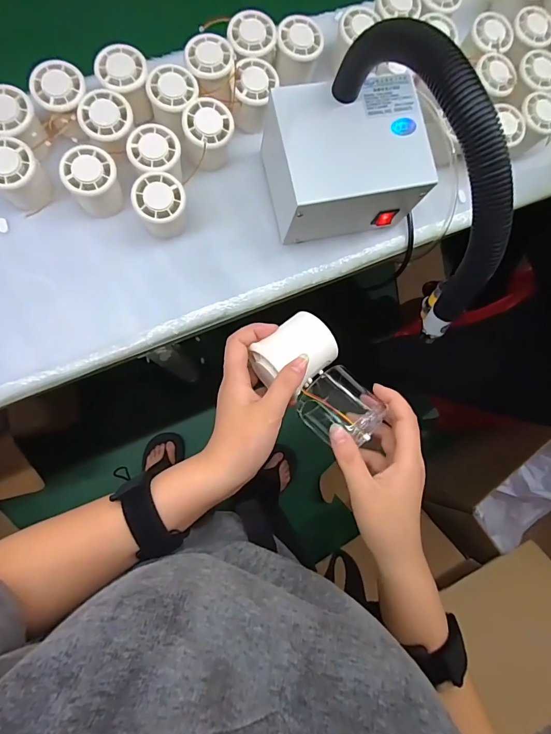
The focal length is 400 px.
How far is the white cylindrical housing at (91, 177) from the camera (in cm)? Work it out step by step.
Opposite edges: (93, 145), (94, 217)
True size ≈ 8.1 cm
Apparent size = √((94 - 93)² + (217 - 145)²) = 72 px
Depth = focal length × true size / apparent size = 400 × 8.1 / 72 = 45.0 cm
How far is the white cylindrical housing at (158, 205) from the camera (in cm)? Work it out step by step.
Opposite edges: (159, 171), (159, 238)
True size ≈ 7.6 cm
Apparent size = 238 - 171 = 67 px
Depth = focal length × true size / apparent size = 400 × 7.6 / 67 = 45.4 cm
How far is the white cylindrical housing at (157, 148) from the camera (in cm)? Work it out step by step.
Opposite edges: (135, 128), (181, 181)
True size ≈ 8.2 cm
Apparent size = √((181 - 135)² + (181 - 128)²) = 70 px
Depth = focal length × true size / apparent size = 400 × 8.2 / 70 = 46.9 cm
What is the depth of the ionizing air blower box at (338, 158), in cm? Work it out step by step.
Opposite edges: (264, 169), (428, 139)
True size ≈ 19.5 cm
Apparent size = √((428 - 264)² + (169 - 139)²) = 167 px
Depth = focal length × true size / apparent size = 400 × 19.5 / 167 = 46.7 cm
